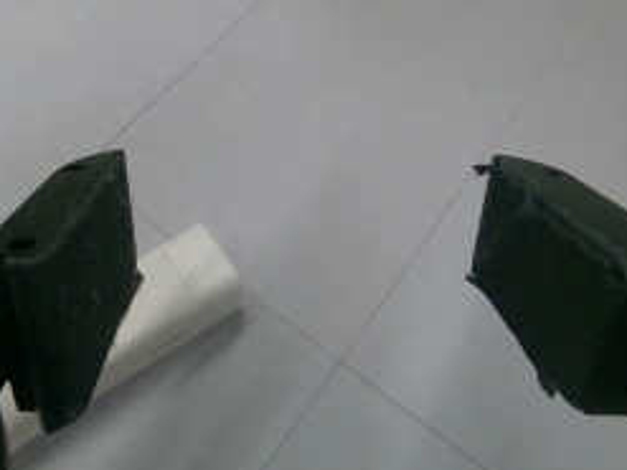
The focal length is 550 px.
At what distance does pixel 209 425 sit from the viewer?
13.1 centimetres

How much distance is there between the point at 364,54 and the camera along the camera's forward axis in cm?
18.4

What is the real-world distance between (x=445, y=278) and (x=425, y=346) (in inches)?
0.80

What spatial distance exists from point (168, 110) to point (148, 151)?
0.051 feet

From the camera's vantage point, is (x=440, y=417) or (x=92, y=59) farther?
(x=92, y=59)

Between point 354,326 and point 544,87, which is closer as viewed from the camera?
point 354,326

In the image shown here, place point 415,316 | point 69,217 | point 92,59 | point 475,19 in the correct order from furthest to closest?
1. point 475,19
2. point 92,59
3. point 415,316
4. point 69,217

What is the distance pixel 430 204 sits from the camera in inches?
6.37

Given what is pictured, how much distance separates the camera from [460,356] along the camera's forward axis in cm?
14.4

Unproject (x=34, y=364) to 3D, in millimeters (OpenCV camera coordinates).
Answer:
(-41, 19, 78)

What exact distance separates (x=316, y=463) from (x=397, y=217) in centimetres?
7.0

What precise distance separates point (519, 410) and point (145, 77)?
0.144 metres

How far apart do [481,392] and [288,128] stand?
92 mm

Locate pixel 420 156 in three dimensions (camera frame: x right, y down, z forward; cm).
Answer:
(3.2, -2.4, 16.9)

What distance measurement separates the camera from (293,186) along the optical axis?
0.161 m

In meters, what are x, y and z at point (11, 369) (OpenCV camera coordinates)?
(-0.045, 0.020, 0.078)

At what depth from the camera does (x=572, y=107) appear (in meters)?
0.181

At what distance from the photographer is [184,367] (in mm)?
136

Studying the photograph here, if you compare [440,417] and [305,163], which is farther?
[305,163]

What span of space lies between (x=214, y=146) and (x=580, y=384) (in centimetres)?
11.9

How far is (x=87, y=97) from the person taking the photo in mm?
168

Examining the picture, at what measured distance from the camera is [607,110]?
0.595ft

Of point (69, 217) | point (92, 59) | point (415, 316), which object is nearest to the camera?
point (69, 217)
